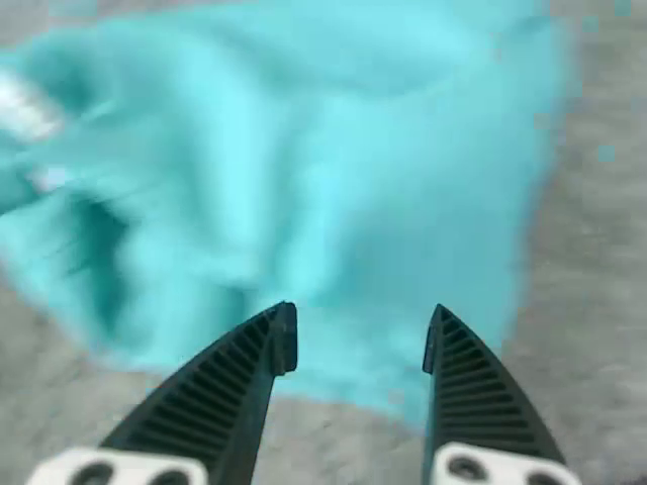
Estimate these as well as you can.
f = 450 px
Between the spot at pixel [330, 56] and the spot at pixel [553, 349], the lens is nearest to the spot at pixel [330, 56].
Between the spot at pixel [356, 434] and the spot at pixel [232, 99], the lens is nearest to the spot at pixel [232, 99].
The teal shirt located at [304, 182] lies at roughly 18.5 cm from the camera.
Measured from the camera, the spot at pixel [386, 40] is 17.7 cm away.
The spot at pixel [516, 49] appears at a camera distance of 18.0 cm.
